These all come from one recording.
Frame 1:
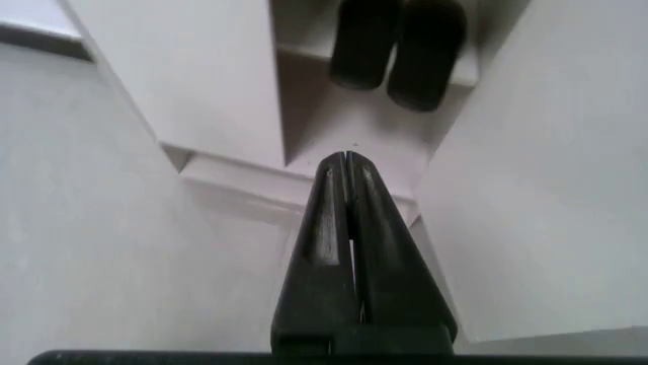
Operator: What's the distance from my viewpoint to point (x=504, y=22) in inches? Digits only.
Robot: 15.3
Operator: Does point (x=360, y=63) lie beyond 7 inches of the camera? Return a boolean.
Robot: True
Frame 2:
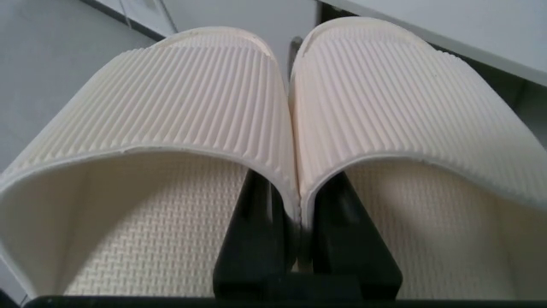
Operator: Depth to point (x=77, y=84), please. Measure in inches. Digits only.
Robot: 50.1
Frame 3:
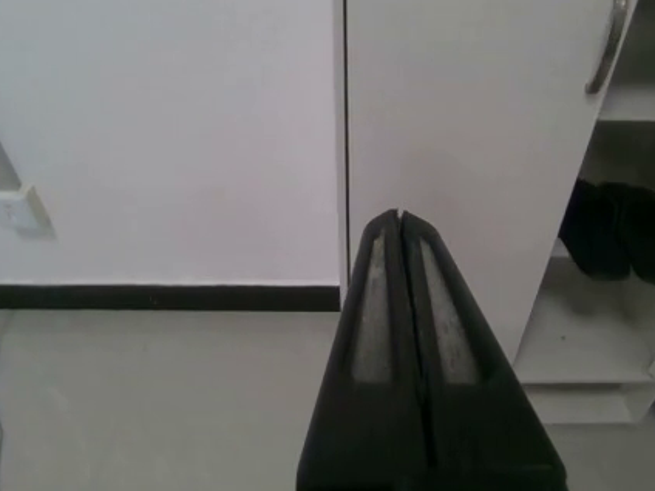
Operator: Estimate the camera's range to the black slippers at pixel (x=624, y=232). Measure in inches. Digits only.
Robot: 25.3
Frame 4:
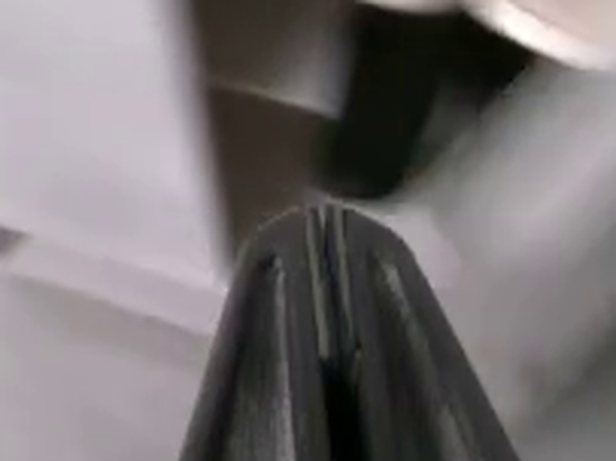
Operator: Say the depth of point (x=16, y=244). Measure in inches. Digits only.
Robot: 40.7
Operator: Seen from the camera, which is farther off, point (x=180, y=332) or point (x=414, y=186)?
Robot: point (x=180, y=332)
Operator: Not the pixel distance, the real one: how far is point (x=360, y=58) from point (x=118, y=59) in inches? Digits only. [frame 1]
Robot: 15.1
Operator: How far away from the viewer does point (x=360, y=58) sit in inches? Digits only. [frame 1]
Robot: 16.7
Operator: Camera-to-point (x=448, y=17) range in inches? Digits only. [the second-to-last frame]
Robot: 15.3
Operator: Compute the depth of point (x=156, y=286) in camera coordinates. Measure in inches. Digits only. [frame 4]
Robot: 39.9
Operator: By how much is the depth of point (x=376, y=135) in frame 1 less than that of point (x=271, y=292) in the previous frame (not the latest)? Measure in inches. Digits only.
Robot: 11.9
